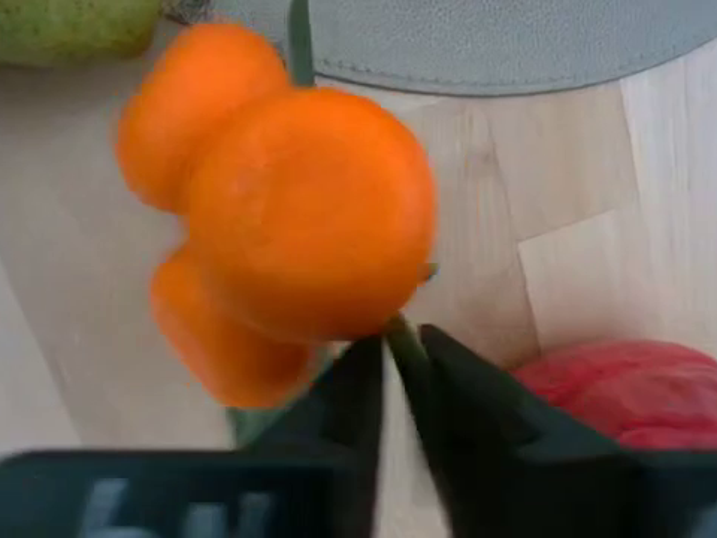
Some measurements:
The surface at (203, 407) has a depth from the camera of 13.6 centimetres.
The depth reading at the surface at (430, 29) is 13.6 centimetres.
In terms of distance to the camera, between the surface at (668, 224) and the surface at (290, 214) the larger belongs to the surface at (668, 224).
